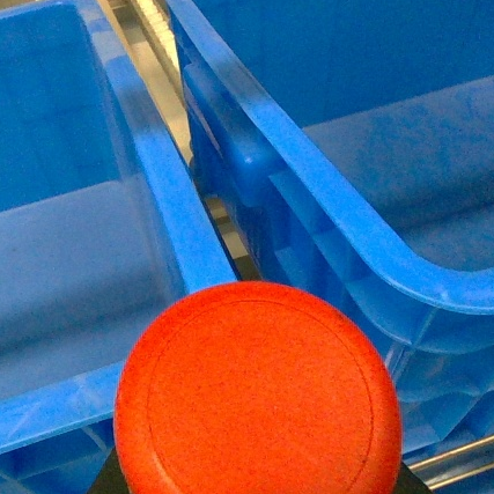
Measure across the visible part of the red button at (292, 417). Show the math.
Real size ≈ 3.9 cm
Edges: (115, 417), (400, 417)
Size in the image = 400 - 115 = 285 px
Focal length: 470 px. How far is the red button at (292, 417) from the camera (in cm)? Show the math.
Distance from the camera = focal length * real size / size in the image = 470 * 3.9 / 285 = 6.4 cm
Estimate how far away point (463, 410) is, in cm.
19.7
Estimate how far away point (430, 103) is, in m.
0.45
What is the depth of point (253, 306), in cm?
6.7
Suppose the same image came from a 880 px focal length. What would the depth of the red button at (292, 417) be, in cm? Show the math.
Distance from the camera = focal length * real size / size in the image = 880 * 3.9 / 285 = 12.0 cm
